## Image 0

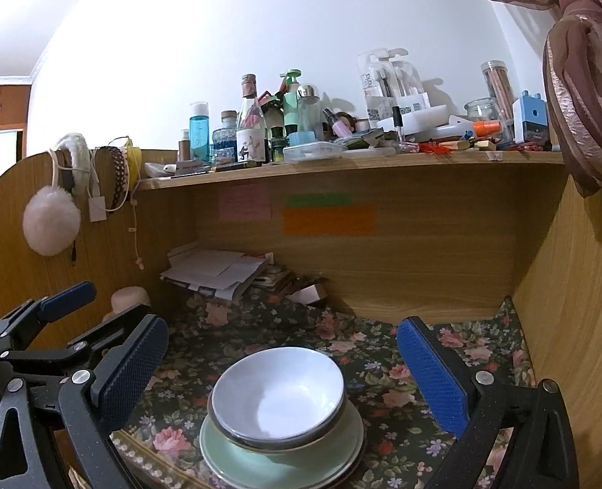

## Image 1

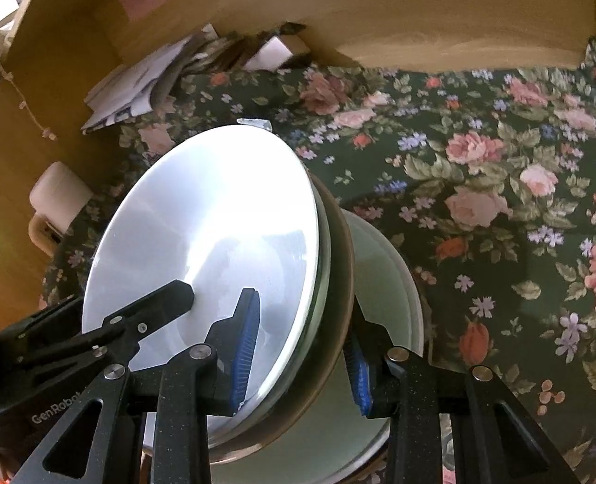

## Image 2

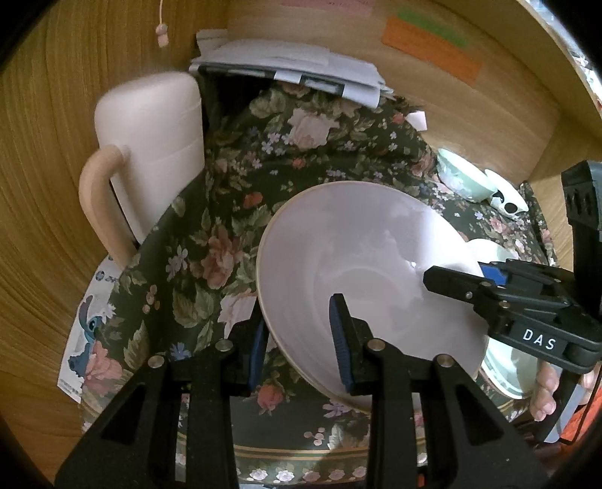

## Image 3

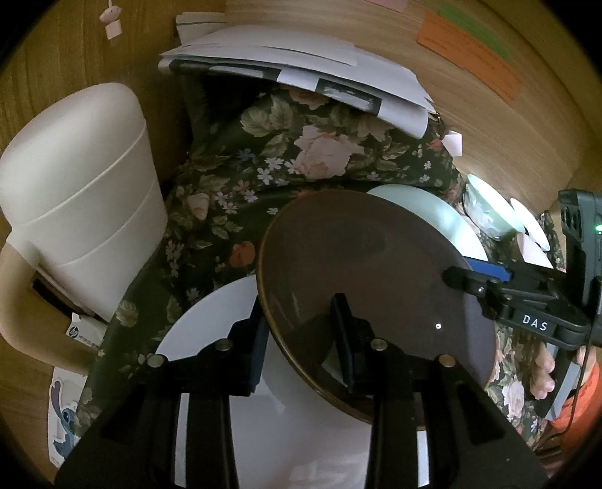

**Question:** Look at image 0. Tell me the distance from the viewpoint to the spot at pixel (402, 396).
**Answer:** 35 centimetres

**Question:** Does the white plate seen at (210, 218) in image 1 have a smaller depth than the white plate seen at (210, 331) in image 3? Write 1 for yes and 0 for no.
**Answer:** 0

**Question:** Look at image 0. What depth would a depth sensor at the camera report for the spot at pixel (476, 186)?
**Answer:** 46 centimetres

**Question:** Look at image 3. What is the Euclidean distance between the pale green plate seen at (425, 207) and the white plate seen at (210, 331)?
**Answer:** 27 centimetres

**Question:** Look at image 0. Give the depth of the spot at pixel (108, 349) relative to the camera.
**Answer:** 10 centimetres

